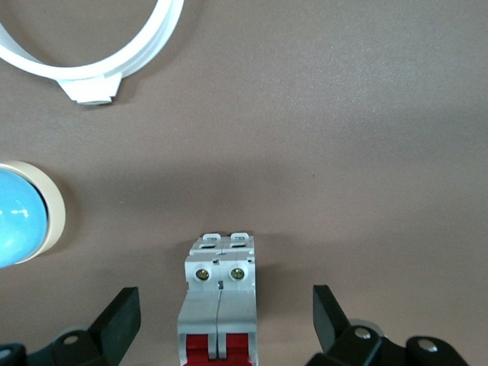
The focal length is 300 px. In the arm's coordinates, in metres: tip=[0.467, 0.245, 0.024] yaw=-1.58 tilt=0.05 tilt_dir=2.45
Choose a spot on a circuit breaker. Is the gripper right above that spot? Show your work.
Circuit breaker: pixel (219, 303)
Where the gripper would land: (226, 291)
Error right in the picture ≈ 0.000 m
Error up in the picture ≈ 0.006 m, ignoring height (the point only appears below the landing spot because of the viewpoint)
Picture right, in the arm's axes = (cos(yaw), sin(yaw)) = (cos(-1.58), sin(-1.58)) = (-0.009, -1.000)
Picture up, in the arm's axes = (-sin(yaw), cos(yaw)) = (1.000, -0.009)
Move = error right × picture right + error up × picture up = 0.000 × (-0.009, -1.000) + 0.006 × (1.000, -0.009) = (0.006, 0.000) m
Goal = tip + move = (0.467, 0.245) + (0.006, 0.000) = (0.473, 0.245) m
Length of the move = √(0.006² + 0.000²) = 0.006 m
Lined up (within 0.02 m)? 0.006 < 0.02, so yes
